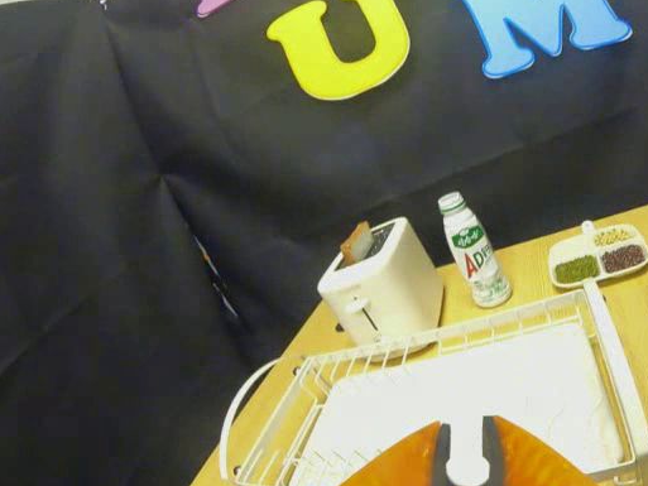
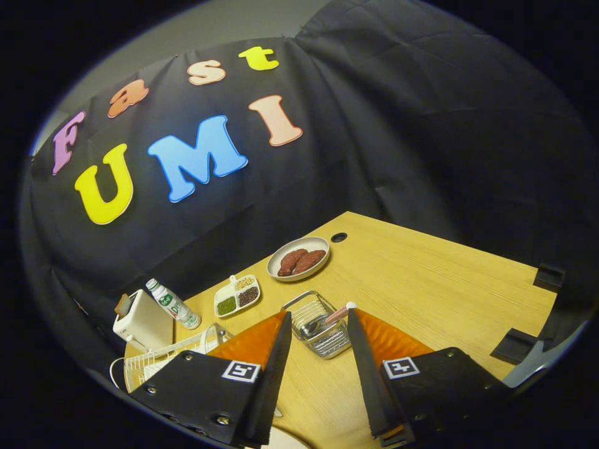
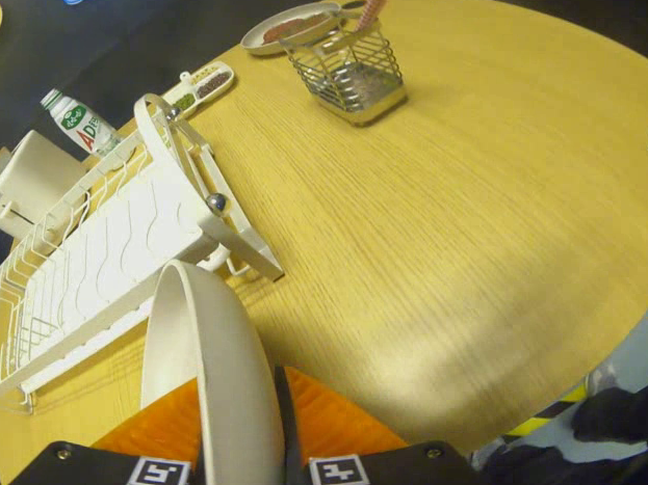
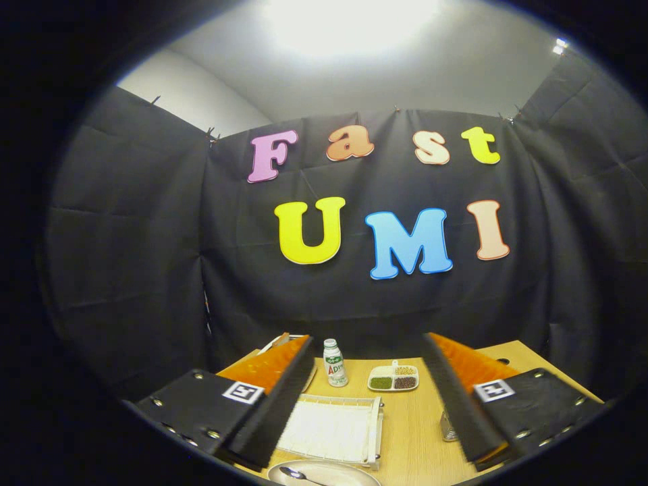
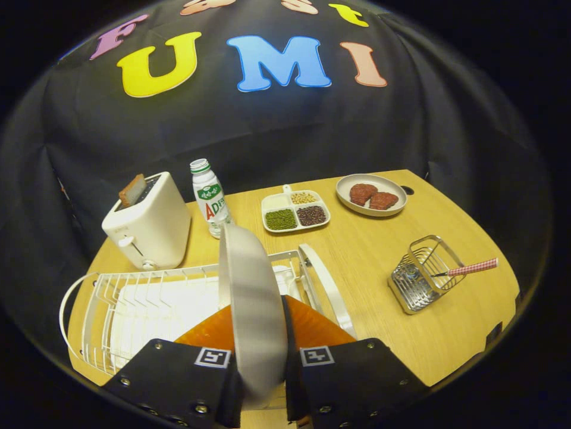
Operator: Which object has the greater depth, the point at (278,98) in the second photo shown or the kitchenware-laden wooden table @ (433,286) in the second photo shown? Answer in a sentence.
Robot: Between the point at (278,98) in the second photo shown and the kitchenware-laden wooden table @ (433,286) in the second photo shown, the greater distance from the camera belongs to the point at (278,98) in the second photo shown.
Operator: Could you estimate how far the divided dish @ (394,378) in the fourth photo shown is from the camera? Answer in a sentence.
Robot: The camera is separated from the divided dish @ (394,378) in the fourth photo shown by 526 millimetres.
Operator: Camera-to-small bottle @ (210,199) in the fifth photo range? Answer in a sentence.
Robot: The small bottle @ (210,199) in the fifth photo sits 359 millimetres from the camera.
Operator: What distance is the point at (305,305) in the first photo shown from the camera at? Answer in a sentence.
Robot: Seen from the camera, the point at (305,305) in the first photo shown lies at a depth of 1100 millimetres.
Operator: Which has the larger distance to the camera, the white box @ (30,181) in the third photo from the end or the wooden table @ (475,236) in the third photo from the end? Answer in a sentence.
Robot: When the white box @ (30,181) in the third photo from the end and the wooden table @ (475,236) in the third photo from the end are compared by camera distance, the farther is the white box.
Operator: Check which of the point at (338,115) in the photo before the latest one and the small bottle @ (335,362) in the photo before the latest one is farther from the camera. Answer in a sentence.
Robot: Seen from the camera, of the point at (338,115) in the photo before the latest one and the small bottle @ (335,362) in the photo before the latest one the further one is the point at (338,115) in the photo before the latest one.
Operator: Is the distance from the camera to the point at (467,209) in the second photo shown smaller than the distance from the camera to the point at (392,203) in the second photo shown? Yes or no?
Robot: yes
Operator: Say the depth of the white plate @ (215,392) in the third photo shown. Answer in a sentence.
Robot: As far as I can tell, the white plate @ (215,392) in the third photo shown is 84 millimetres from the camera.
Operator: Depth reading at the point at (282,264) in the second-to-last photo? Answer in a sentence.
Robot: The camera is separated from the point at (282,264) in the second-to-last photo by 949 millimetres.
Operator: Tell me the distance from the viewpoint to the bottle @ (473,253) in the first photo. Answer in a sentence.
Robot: The distance between the lens and the bottle @ (473,253) in the first photo is 559 millimetres.
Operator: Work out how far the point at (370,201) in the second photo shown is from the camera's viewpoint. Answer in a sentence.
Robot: The point at (370,201) in the second photo shown has a depth from the camera of 988 millimetres.
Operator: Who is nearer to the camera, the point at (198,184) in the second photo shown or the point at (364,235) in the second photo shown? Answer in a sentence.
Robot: Comparing how far the point at (198,184) in the second photo shown and the point at (364,235) in the second photo shown are from the camera, the nearer is the point at (364,235) in the second photo shown.
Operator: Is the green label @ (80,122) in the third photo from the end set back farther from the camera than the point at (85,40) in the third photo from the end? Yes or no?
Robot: no
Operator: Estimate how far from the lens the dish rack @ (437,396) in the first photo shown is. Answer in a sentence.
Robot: Seen from the camera, the dish rack @ (437,396) in the first photo shown lies at a depth of 454 millimetres.
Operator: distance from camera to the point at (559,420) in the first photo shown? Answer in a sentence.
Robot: The distance from the camera to the point at (559,420) in the first photo shown is 309 millimetres.
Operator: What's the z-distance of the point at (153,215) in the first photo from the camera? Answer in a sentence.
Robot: From where the picture was taken, the point at (153,215) in the first photo is about 1064 millimetres away.
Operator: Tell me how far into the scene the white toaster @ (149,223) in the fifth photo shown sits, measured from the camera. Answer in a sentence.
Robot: The distance from the camera to the white toaster @ (149,223) in the fifth photo shown is 280 millimetres.
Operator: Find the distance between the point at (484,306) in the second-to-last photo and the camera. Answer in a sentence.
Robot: The point at (484,306) in the second-to-last photo appears at a camera distance of 729 millimetres.
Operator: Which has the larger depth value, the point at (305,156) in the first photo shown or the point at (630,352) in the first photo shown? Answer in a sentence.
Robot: Of the point at (305,156) in the first photo shown and the point at (630,352) in the first photo shown, the one sitting further away is the point at (305,156) in the first photo shown.
